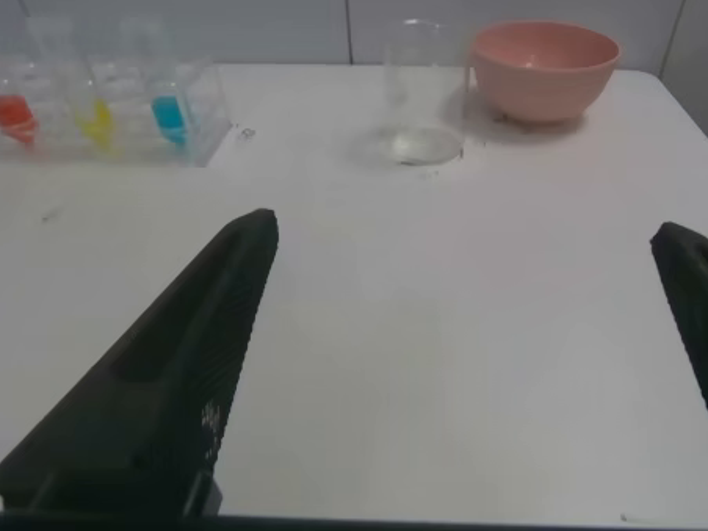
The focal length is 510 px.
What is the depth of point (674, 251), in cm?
11.2
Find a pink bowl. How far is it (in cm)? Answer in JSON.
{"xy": [531, 54], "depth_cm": 56.7}
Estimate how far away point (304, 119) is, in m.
0.539
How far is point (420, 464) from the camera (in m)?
0.251
